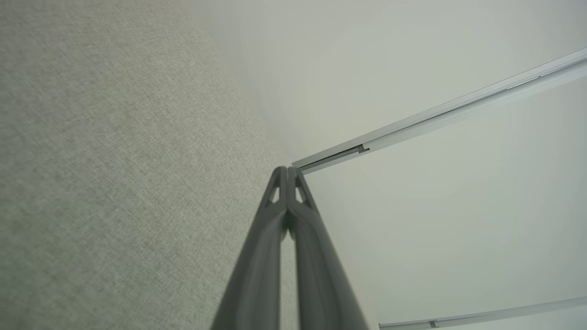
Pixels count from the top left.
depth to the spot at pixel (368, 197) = 80.4 centimeters
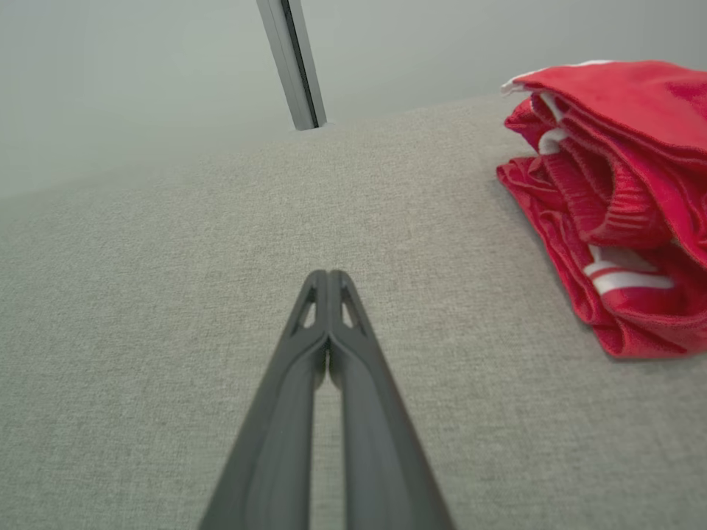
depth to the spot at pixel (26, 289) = 26.4 centimeters
